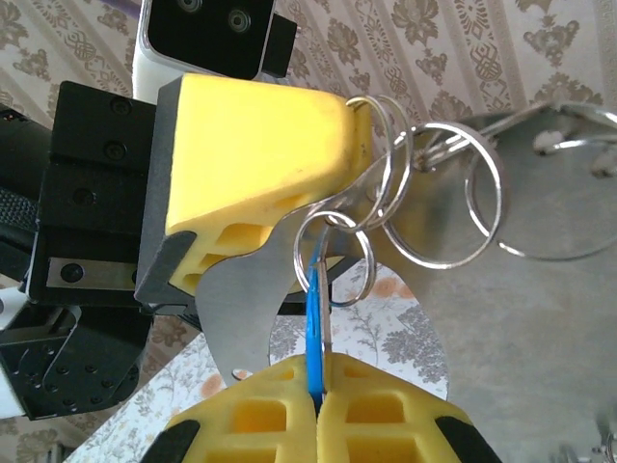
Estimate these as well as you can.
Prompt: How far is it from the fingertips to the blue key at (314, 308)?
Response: Distance is 1.1 in.

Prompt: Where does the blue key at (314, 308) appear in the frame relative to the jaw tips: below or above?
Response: In the frame, the blue key at (314, 308) is above the jaw tips.

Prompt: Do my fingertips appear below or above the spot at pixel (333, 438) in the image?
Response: In the image, the fingertips are above the spot at pixel (333, 438).

